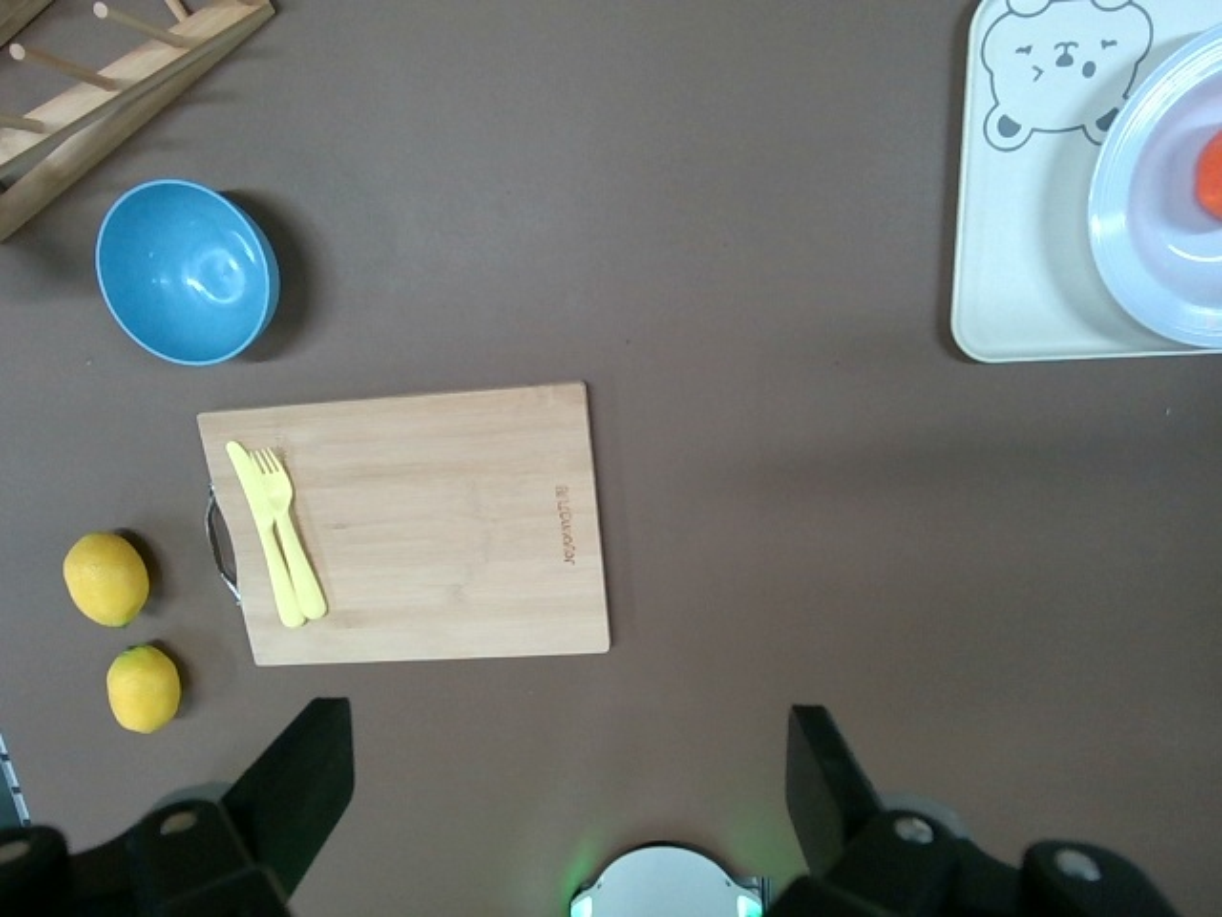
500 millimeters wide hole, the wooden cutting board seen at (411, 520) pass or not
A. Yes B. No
A.
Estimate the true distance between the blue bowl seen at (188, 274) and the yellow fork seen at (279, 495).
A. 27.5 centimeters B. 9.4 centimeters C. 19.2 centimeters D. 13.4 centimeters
C.
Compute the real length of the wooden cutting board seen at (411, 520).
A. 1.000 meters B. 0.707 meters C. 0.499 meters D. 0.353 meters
D.
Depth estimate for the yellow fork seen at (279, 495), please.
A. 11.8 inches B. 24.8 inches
B.
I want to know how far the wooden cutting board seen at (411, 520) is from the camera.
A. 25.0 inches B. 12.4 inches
A.
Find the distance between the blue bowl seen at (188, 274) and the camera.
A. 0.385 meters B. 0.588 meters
B.
